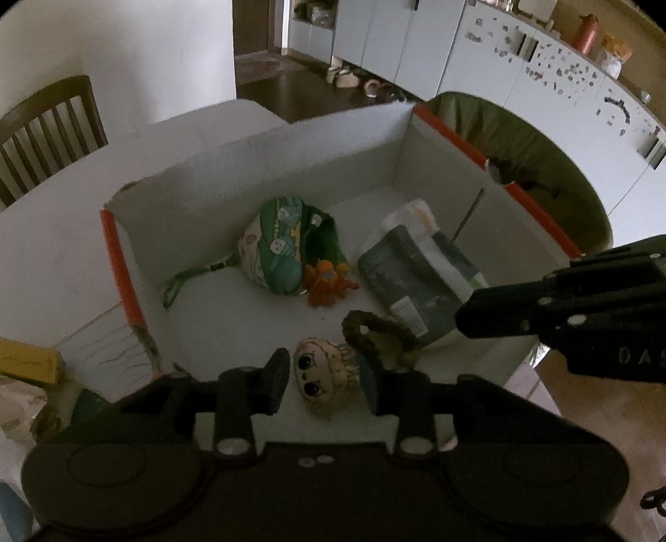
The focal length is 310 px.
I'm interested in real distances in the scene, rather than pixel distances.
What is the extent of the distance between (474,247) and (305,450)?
26.6 centimetres

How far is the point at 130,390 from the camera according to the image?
19.8 centimetres

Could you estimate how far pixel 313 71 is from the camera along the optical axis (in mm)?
2084

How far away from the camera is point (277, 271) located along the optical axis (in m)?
0.22

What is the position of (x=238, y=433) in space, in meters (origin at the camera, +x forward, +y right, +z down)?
(0.066, -0.021, 0.035)

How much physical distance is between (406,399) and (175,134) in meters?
0.43

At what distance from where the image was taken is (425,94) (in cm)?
158.1

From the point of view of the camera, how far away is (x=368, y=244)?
0.821 ft

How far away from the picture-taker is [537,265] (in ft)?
0.71

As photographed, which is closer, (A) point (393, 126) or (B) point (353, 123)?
(B) point (353, 123)

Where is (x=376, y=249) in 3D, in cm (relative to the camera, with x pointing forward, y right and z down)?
(24.5, 3.9, -2.8)

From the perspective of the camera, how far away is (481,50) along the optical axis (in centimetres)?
111.7

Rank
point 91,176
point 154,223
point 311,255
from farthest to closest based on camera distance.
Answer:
point 91,176 > point 311,255 > point 154,223

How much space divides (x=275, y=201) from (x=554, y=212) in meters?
0.48

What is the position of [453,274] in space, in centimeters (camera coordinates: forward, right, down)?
(20.9, 9.0, -0.7)

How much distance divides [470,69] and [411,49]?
16.19 inches

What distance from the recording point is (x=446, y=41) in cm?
123.2

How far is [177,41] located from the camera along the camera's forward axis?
28.04 inches

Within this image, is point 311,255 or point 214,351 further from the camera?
point 311,255

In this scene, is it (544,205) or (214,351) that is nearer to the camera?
(214,351)

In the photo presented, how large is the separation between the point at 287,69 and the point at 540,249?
8.462ft

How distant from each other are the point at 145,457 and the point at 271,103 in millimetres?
2133

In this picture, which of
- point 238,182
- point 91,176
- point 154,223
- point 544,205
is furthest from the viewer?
point 544,205
